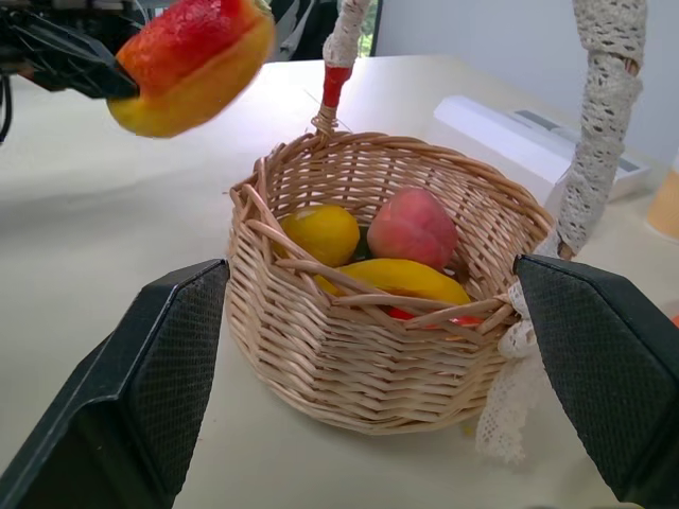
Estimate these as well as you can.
**Question:** Quick one: the point at (632,435) or the point at (395,360), which is farther out from the camera?
**Answer:** The point at (395,360).

**Question:** How far does the camera sit from the point at (671,187)? Report lengths in m.
**Answer:** Approx. 0.423 m.

**Question:** Say the depth of the point at (112,374). Report lengths in m.
**Answer:** Approx. 0.058 m.

**Question:** What is the depth value of the point at (608,448)? Report lengths in m.
**Answer:** Approx. 0.068 m.

**Question:** what depth is the point at (136,321) at
Report lengths in m.
**Answer:** Approx. 0.066 m.

**Question:** Distance between the point at (608,448) and the point at (330,164) please
Report lengths in m.
**Answer:** Approx. 0.265 m.

